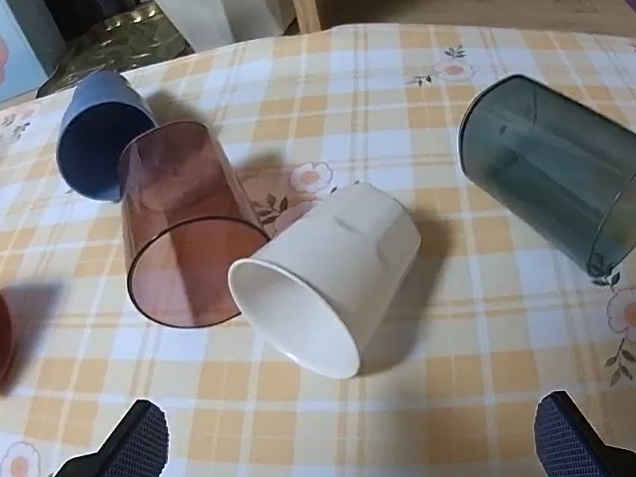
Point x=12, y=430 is zero centimetres above the table.
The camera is twenty centimetres above the table.
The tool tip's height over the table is seven centimetres.
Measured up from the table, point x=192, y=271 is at three centimetres.
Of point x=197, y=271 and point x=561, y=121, point x=561, y=121 is higher.
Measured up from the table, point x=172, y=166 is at six centimetres.
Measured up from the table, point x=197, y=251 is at four centimetres.
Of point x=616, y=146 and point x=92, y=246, point x=616, y=146 is higher.
